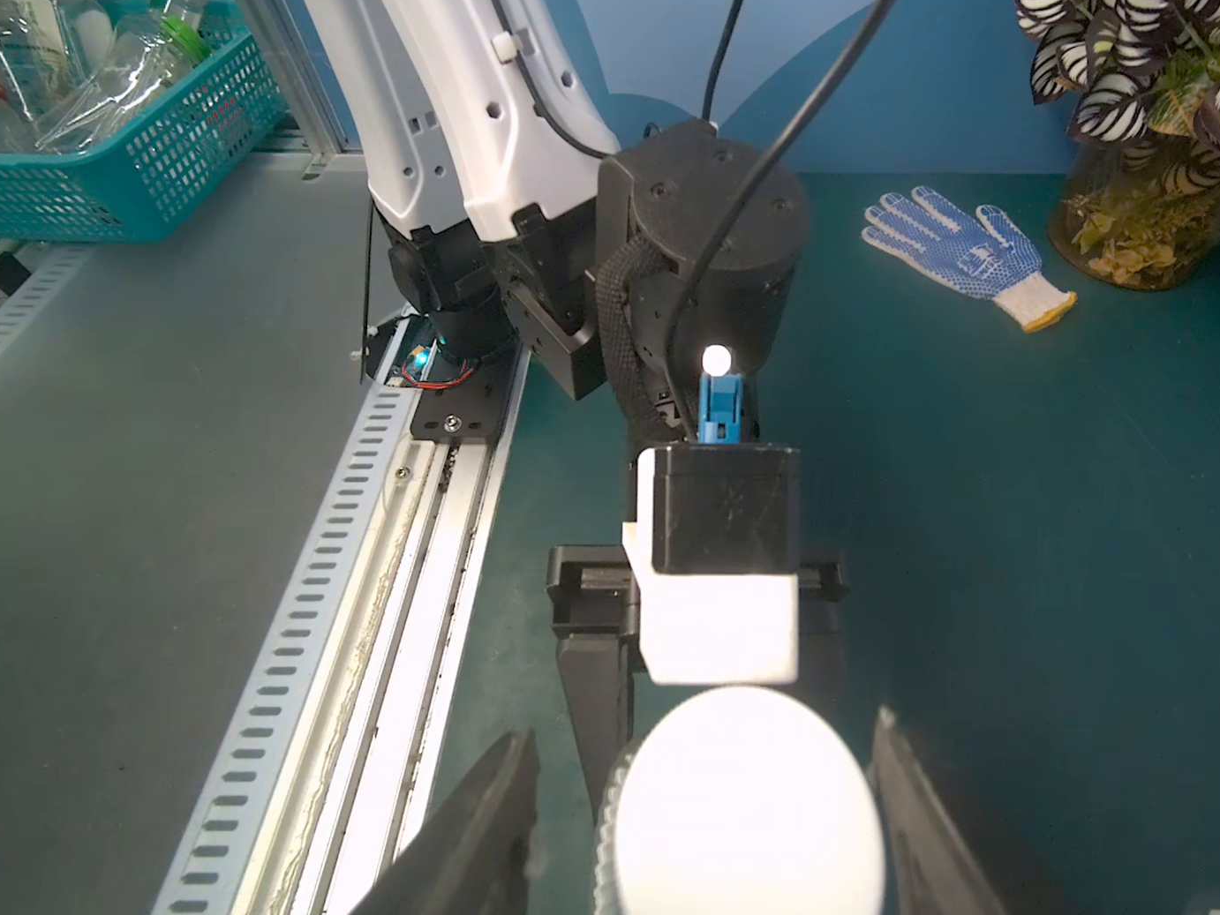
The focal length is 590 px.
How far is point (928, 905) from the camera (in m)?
0.07
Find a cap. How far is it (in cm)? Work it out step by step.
Position in the image: (748, 842)
Endpoints: (611, 840), (882, 840)
Span in pixels = 882 - 611 = 271 px
Physical span: about 3.7 cm
Distance = focal length * physical span / span in pixels = 590 * 3.7 / 271 = 8.1 cm
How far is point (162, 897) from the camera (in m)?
0.31
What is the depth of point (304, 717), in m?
0.36
